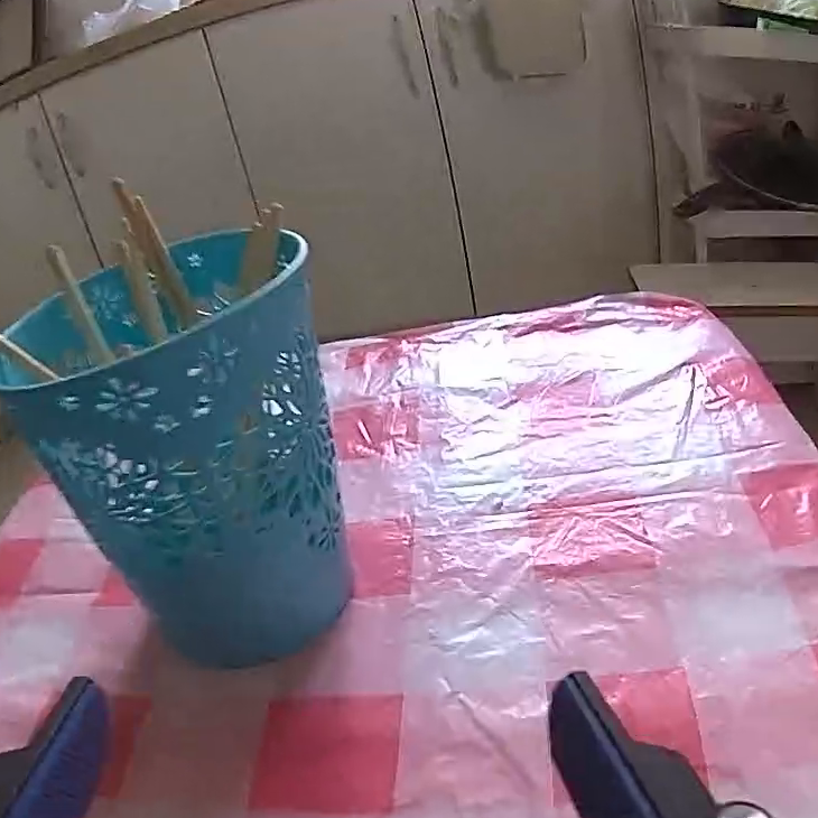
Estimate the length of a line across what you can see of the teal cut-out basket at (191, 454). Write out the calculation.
True size: about 10.3 cm
Edge pixels: (50, 474), (331, 436)
Size in the image = sqrt((331 - 50)^2 + (474 - 436)^2) = 284 px
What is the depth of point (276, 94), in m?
1.072
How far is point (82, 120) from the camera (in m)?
1.136
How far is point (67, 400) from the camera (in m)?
0.198
